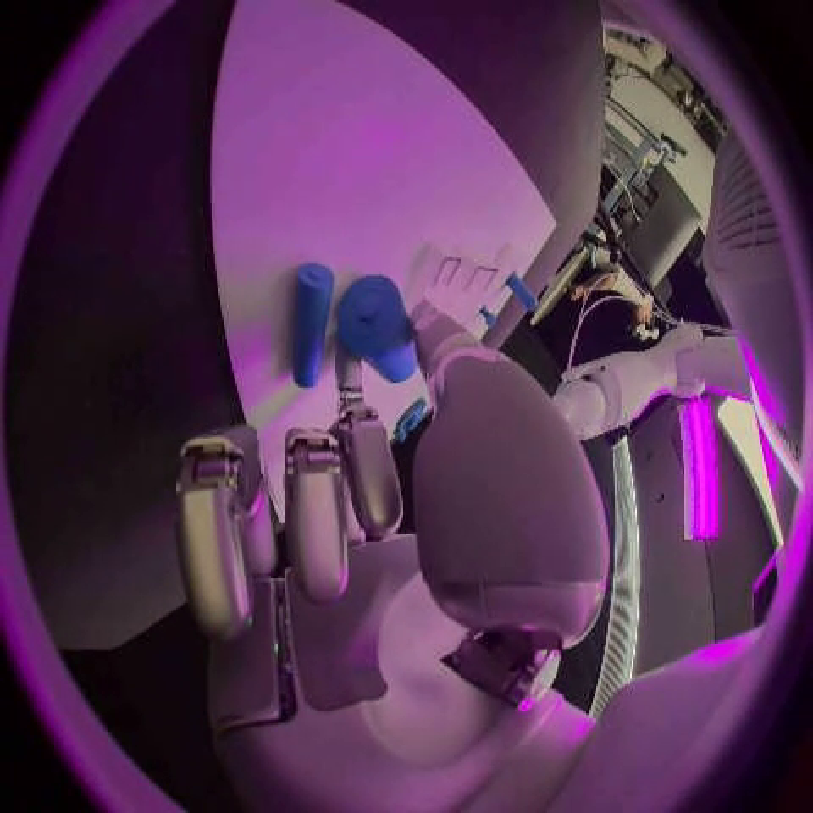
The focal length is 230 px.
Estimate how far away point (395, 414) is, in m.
0.329
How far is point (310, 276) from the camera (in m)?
0.075
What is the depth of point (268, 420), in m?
0.126
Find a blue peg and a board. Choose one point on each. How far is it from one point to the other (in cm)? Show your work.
Blue peg: at (312, 320), depth ≈ 8.2 cm
Board: at (373, 151), depth ≈ 6.3 cm
Gap across the image ≈ 5.4 cm
Depth gap = 8.2 − 6.3 = 1.9 cm
Straight-line distance = √(gap across the image² + depth gap²) = √(5.4² + 1.9²) = 5.7 cm
